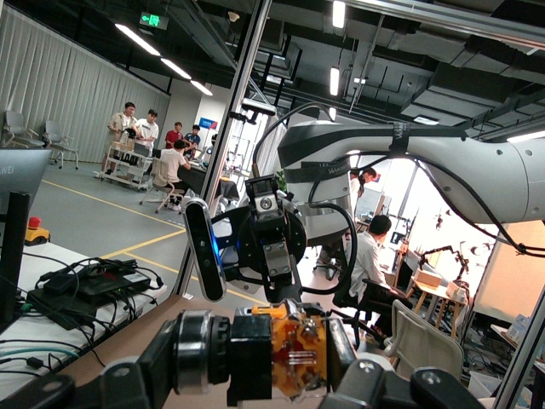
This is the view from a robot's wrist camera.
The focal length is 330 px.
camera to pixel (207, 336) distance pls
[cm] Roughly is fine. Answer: Approximately 14 centimetres.
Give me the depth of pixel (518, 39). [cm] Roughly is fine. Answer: Approximately 97 centimetres.
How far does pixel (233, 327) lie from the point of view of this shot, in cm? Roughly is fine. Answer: Approximately 14 centimetres.
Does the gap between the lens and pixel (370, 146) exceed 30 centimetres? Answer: Yes.
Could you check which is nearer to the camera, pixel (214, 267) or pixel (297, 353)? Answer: Pixel (297, 353).
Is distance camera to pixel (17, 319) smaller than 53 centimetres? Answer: No.
